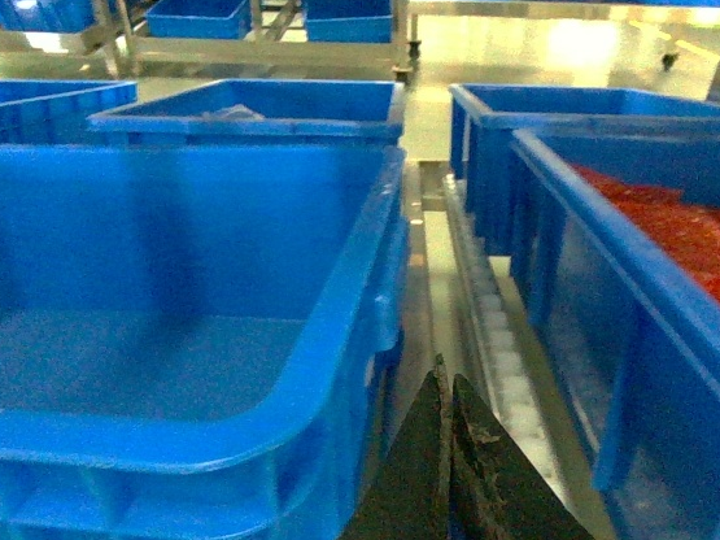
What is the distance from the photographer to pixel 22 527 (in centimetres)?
13.4

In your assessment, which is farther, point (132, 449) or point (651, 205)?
point (651, 205)

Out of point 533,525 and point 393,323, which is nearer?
point 533,525

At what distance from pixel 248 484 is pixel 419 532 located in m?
0.077

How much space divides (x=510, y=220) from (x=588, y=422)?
0.313 metres

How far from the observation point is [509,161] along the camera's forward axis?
22.63 inches

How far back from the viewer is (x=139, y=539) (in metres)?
0.132

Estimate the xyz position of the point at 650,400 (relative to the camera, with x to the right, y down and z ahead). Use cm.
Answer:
(14.2, 6.4, 24.8)

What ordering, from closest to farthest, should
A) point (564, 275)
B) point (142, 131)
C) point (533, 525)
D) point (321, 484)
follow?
point (533, 525) < point (321, 484) < point (564, 275) < point (142, 131)

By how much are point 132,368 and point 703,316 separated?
0.404 m

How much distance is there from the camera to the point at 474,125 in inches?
26.75

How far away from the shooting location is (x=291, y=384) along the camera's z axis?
5.41 inches

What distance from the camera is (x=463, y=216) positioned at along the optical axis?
2.497 ft

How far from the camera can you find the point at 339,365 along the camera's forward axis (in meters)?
0.150

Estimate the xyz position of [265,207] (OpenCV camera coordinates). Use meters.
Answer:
(-0.079, -0.053, 0.443)

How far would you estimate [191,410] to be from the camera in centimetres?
38.9

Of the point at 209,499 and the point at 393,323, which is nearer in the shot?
the point at 209,499

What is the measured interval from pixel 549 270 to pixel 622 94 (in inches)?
22.82

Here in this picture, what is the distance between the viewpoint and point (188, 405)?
39.4 cm

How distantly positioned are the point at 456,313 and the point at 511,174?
167 millimetres

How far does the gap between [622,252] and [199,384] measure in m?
0.318

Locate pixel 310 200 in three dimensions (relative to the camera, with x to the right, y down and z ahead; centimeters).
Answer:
(-4.0, -5.7, 43.4)

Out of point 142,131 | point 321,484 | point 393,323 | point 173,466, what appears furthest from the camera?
point 142,131
